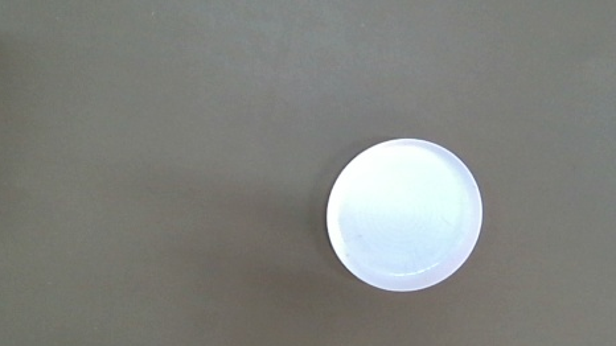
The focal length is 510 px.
Query: Wider than 10 centimetres? I mean the white plate. (yes/no)
Result: Yes
Query: What distance is the white plate from the camera at in cm? Round it. Reply in plain English.
Result: Around 61 centimetres.
